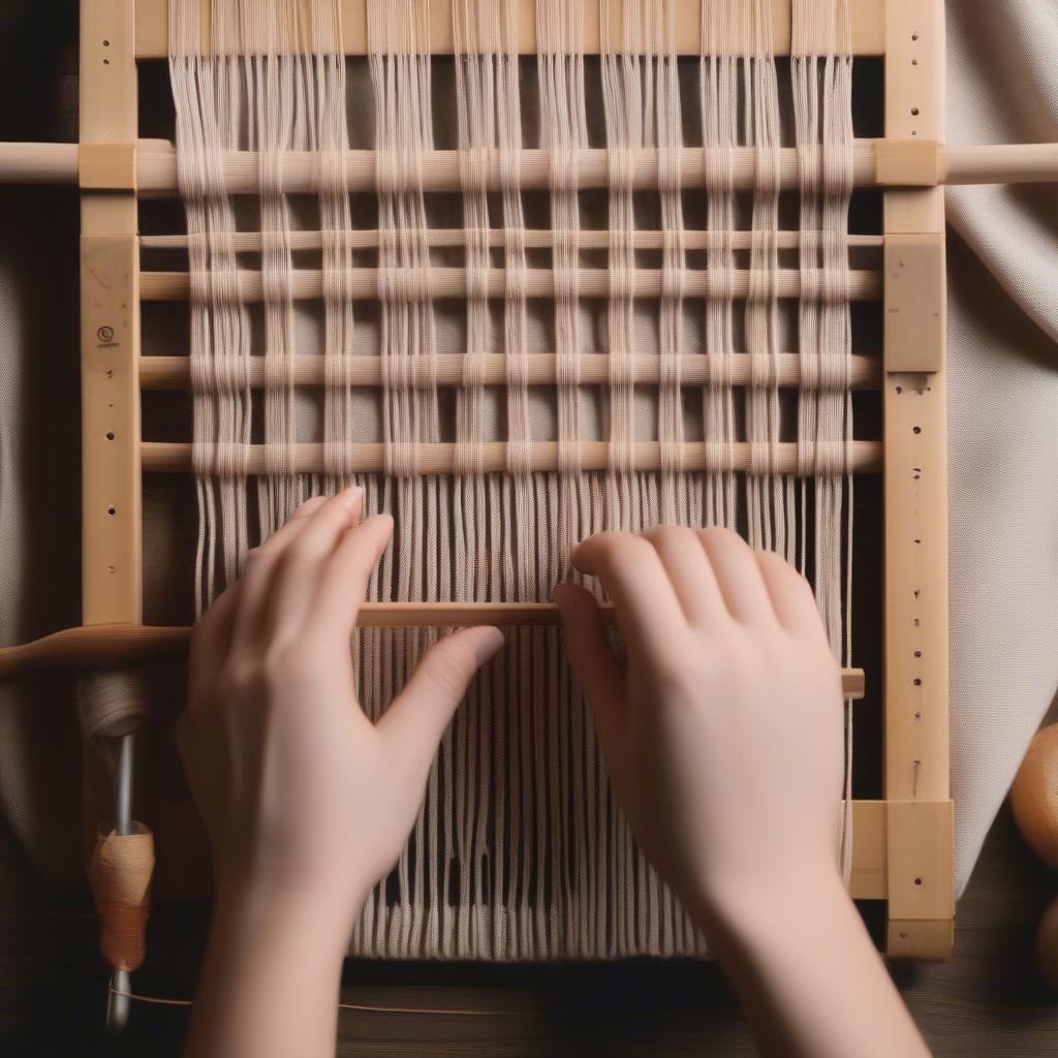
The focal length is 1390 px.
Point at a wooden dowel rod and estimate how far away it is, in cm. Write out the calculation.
Location: (499, 238)
Edges: (139, 238), (880, 238)
Apparent span = 880 − 139 = 741 px
Real span ≈ 33.0 cm
Depth = focal length × real span / apparent span = 1390 × 33.0 / 741 = 61.9 cm
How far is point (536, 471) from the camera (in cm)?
62.4
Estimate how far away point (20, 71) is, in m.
0.667
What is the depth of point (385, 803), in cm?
55.4
